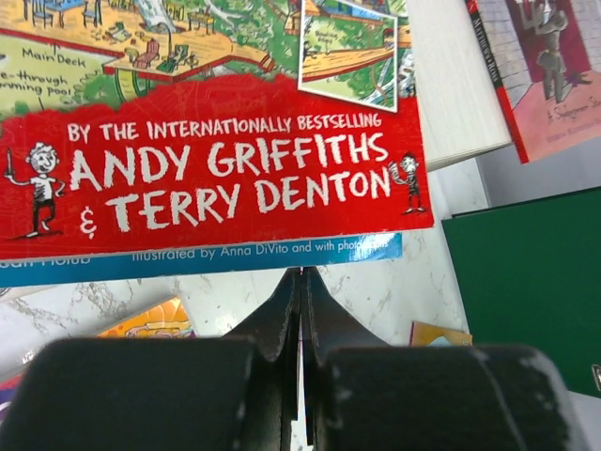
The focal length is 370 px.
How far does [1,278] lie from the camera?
0.315 feet

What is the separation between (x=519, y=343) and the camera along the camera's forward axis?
1.906 ft

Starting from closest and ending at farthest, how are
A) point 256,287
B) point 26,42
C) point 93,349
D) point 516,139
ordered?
point 93,349 → point 26,42 → point 516,139 → point 256,287

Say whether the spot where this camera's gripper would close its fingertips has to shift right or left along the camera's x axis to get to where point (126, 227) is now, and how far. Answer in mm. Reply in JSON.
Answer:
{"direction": "left", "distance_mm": 46}

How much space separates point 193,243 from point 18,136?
0.162ft

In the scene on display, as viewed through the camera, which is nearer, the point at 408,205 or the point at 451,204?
the point at 408,205

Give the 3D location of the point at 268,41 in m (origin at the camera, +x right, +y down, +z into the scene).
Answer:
(-0.012, -0.059, 0.116)

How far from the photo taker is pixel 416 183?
0.13m

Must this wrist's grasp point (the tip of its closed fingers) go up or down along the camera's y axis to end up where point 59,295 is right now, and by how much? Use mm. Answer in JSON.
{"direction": "down", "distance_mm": 55}

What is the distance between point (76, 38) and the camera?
0.10m

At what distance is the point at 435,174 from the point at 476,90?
496mm

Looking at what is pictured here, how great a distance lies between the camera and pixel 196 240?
0.336ft

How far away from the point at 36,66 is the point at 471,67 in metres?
0.20

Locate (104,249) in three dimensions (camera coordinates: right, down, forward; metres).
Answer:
(-0.052, 0.006, 0.095)

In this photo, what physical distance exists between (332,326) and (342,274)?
0.48 metres

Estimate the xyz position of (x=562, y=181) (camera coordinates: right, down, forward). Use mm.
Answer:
(481, -84, 684)

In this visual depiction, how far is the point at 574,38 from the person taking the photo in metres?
0.24

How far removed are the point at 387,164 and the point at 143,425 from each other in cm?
11.2

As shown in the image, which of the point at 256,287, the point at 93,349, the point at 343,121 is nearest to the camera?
the point at 93,349

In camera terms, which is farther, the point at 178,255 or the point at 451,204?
the point at 451,204

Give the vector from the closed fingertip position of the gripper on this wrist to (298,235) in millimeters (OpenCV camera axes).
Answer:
(-1, -16, -37)

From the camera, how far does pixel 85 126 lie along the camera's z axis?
9.5 cm

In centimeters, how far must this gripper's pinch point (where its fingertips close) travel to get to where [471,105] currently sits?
13.6

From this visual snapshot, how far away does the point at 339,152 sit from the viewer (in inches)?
4.72

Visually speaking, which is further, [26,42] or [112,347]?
[26,42]

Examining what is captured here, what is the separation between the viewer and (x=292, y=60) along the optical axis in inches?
4.65

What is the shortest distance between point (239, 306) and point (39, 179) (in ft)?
1.33
